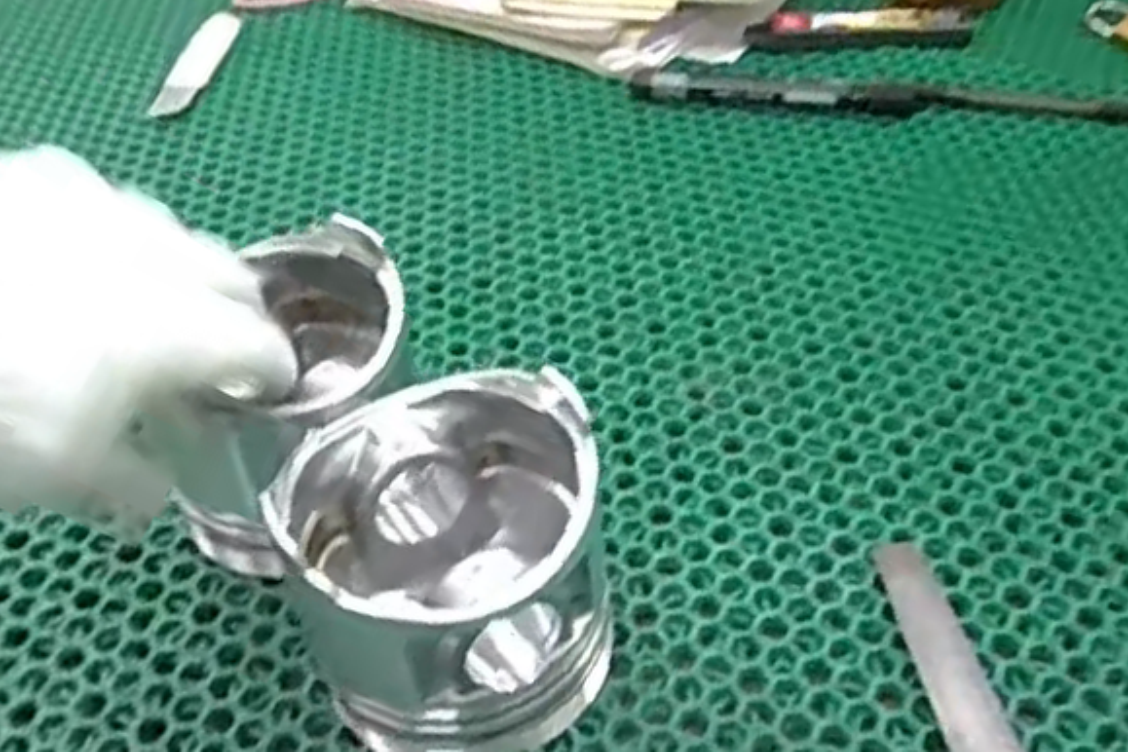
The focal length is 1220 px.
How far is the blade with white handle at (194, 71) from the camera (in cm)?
67.7
